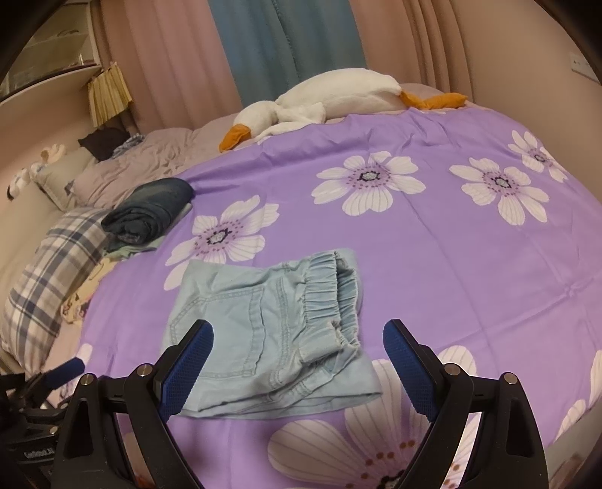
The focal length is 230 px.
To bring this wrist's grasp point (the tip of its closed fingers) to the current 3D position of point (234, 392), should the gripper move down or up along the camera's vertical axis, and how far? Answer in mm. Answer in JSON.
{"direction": "down", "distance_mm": 84}

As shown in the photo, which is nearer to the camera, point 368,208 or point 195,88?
point 368,208

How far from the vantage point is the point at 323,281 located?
0.199 metres

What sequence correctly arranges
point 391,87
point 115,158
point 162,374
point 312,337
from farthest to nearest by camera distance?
1. point 115,158
2. point 391,87
3. point 312,337
4. point 162,374

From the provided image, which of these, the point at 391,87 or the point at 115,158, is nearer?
the point at 391,87

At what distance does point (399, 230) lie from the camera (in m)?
0.305

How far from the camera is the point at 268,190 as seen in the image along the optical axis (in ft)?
1.619

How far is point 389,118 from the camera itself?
1.691 ft

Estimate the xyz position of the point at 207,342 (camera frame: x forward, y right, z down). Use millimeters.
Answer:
(102, -45, 41)

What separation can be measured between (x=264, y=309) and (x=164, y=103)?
1574 millimetres

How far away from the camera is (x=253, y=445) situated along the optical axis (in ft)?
0.498

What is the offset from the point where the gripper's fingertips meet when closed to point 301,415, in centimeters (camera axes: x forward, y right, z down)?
(3.9, -0.1, 9.9)

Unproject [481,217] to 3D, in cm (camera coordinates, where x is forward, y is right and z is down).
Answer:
(27.2, 27.6, -6.2)

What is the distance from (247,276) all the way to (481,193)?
40.8cm

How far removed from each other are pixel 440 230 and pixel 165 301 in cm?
42.9

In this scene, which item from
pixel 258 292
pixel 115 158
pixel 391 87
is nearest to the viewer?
pixel 258 292

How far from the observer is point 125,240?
1.468 ft

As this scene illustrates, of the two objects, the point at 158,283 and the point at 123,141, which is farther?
the point at 123,141

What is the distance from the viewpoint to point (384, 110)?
1.983ft

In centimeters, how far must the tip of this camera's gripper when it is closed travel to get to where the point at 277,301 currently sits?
10.4

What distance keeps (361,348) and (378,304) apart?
0.053m

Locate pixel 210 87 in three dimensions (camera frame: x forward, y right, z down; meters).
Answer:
(1.029, -0.536, -1.022)

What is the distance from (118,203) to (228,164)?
1.625 ft

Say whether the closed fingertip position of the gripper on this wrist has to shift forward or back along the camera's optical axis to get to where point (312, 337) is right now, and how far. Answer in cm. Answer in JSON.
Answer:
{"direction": "forward", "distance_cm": 2.8}

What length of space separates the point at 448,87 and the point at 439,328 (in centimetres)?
155.5

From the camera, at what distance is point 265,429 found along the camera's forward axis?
0.536ft

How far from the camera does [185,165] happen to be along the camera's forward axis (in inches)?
28.44
